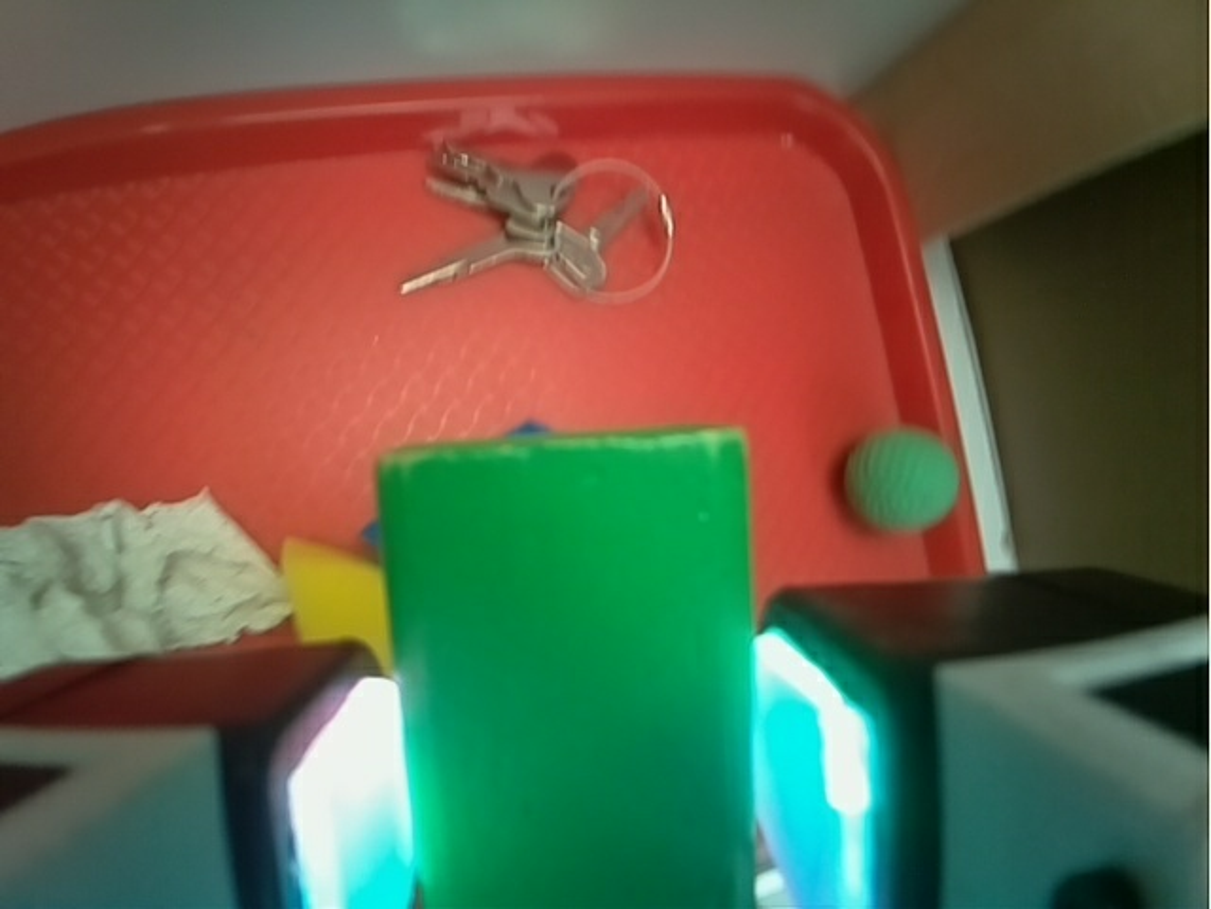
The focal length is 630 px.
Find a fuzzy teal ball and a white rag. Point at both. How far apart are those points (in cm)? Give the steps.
Fuzzy teal ball: pixel (901, 474), depth ≈ 23.0 cm
White rag: pixel (110, 582), depth ≈ 19.0 cm
Gap across the image ≈ 27.3 cm
Depth gap = 23.0 - 19.0 = 4.0 cm
Straight-line distance = √(gap across the image² + depth gap²) = √(27.3² + 4.0²) = 27.6 cm
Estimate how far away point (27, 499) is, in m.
0.186
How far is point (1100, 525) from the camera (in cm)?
24.3
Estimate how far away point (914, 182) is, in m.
0.238
